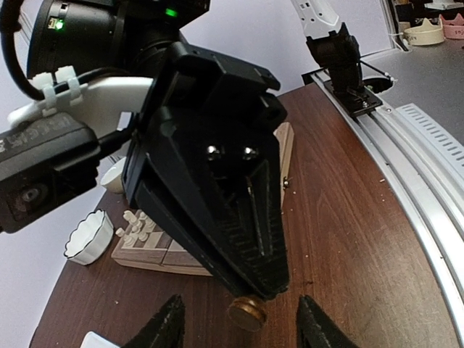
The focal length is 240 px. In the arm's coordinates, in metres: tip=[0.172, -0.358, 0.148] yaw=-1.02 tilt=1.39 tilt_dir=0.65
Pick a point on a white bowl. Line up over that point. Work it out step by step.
White bowl: at (85, 250)
Spot straight below the gripper: (241, 307)
Offset right in the image ≈ -0.386 m
Offset up in the image ≈ 0.199 m
Image right, in the arm's axes = (cos(yaw), sin(yaw)) = (cos(-1.02), sin(-1.02)) = (0.523, -0.852)
Image up, in the arm's axes = (-sin(yaw), cos(yaw)) = (0.852, 0.523)
Move = offset right * image right + offset up * image up = -0.386 * (0.523, -0.852) + 0.199 * (0.852, 0.523) = (-0.032, 0.433) m
Goal = tip + move = (0.172, -0.358) + (-0.032, 0.433) = (0.140, 0.075) m
Length of the move = sqrt((-0.032)^2 + 0.433^2) = 0.434 m
Lined up before moving (within 0.02 m)? 0.434 >= 0.02, so no
